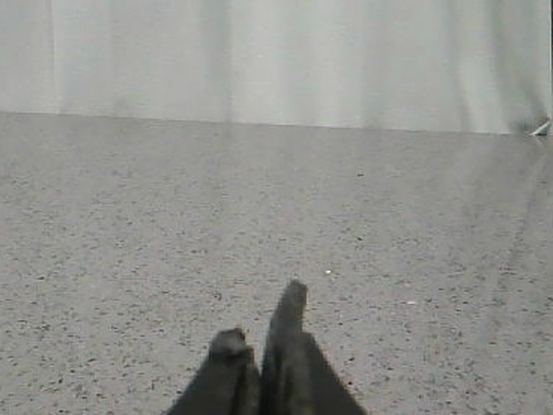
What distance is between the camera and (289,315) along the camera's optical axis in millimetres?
128

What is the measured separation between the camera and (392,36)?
76.7 centimetres

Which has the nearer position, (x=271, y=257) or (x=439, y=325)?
(x=439, y=325)

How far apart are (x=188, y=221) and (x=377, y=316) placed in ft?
0.558

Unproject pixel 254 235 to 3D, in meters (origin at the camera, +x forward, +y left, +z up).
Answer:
(0.474, 0.014, -0.018)

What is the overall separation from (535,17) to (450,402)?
559 millimetres

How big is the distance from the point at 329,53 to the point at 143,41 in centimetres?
19.4

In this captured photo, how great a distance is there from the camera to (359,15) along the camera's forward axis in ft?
2.493

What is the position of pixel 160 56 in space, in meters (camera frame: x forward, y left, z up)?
(0.769, 0.121, 0.157)

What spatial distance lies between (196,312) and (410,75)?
1.610 ft

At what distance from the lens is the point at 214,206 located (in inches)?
20.74

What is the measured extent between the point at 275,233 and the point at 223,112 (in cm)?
34.2

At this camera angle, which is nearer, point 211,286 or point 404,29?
point 211,286

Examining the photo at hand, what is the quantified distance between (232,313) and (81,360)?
80mm

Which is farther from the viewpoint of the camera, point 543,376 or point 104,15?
point 104,15

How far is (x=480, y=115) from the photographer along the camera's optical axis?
79.8 cm

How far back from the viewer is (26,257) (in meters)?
0.424

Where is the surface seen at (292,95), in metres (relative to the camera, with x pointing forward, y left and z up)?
(0.790, -0.017, 0.120)

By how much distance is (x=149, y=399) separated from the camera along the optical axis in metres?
0.293

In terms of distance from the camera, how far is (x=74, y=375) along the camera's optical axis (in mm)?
309

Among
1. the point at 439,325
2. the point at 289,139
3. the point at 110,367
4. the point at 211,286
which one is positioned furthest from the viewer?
the point at 289,139

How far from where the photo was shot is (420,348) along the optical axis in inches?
13.50

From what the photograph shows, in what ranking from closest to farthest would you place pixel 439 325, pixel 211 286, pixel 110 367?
1. pixel 110 367
2. pixel 439 325
3. pixel 211 286
